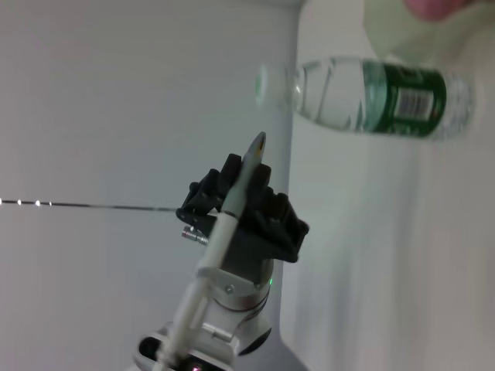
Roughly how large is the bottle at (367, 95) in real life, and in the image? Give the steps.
Real size ≈ 18.0 cm
Edge pixels: (256, 85), (472, 106)
Size in the image = √((472 - 256)² + (106 - 85)²) = 217 px
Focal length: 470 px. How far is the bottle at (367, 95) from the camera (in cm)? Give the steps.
Distance from the camera = focal length · real size / size in the image = 470 · 18.0 / 217 = 39.0 cm
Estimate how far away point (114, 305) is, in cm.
81.3
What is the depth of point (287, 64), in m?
0.877
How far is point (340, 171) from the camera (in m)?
0.641
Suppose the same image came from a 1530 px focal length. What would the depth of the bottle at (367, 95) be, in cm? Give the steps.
Distance from the camera = focal length · real size / size in the image = 1530 · 18.0 / 217 = 126.9 cm
